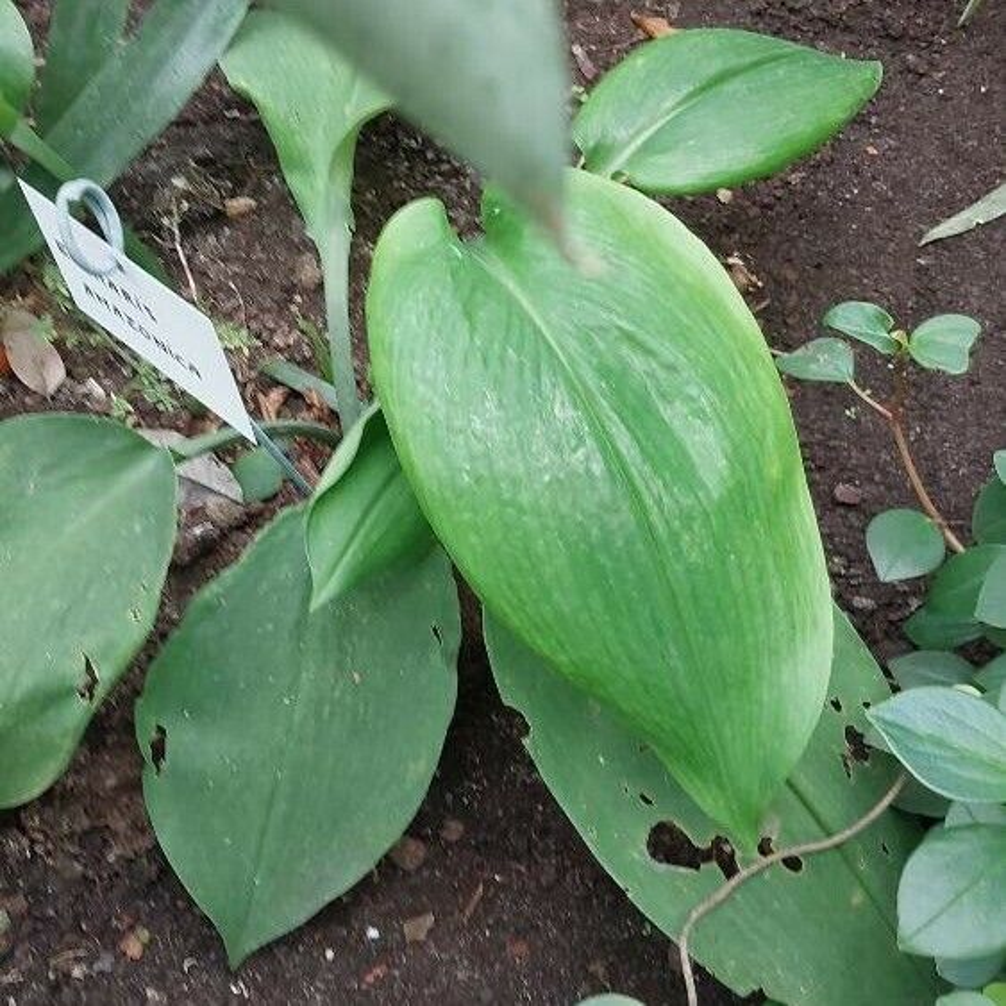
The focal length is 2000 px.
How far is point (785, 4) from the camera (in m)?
0.844
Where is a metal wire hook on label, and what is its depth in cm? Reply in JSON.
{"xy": [113, 265], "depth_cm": 55.8}
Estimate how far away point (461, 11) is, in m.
0.312
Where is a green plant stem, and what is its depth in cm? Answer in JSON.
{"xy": [268, 426], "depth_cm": 64.5}
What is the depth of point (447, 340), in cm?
53.6
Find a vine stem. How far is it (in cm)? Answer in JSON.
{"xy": [763, 867], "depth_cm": 57.4}
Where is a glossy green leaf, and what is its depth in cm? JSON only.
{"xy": [615, 472], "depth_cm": 52.2}
